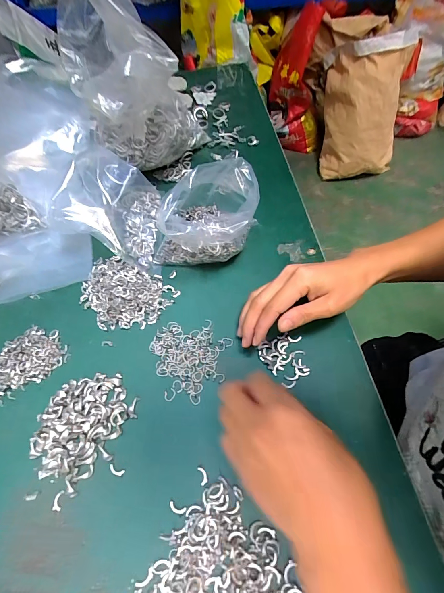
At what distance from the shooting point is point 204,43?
4.816 ft

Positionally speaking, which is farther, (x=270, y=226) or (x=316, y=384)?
(x=270, y=226)

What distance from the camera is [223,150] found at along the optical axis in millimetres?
481

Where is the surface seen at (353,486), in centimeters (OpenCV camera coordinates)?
(7.2, 10.4, 16.9)

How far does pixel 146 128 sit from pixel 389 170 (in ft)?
4.918

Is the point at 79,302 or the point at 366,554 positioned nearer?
the point at 366,554

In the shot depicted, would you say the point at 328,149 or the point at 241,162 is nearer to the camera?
the point at 241,162

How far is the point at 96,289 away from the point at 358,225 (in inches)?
44.86

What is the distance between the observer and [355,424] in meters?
0.277

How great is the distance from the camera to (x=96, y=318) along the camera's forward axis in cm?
34.4

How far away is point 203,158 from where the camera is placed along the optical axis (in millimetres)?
483

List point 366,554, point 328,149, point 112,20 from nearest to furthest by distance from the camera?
point 366,554 → point 112,20 → point 328,149

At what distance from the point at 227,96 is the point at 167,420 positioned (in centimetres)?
53.8

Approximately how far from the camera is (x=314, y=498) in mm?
167

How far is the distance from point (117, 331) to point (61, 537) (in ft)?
0.595

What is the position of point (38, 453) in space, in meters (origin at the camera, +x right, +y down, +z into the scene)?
(-0.165, 0.141, 0.277)

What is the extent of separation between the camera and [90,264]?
384 millimetres

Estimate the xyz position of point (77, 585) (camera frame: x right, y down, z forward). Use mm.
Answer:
(-110, 221, 235)

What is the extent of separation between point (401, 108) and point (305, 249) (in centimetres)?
158.3

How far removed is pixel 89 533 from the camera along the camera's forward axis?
251 mm

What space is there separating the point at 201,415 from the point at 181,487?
5.9cm

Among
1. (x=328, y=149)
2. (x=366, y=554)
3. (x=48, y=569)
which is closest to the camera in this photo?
(x=366, y=554)

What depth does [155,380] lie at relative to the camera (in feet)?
1.014
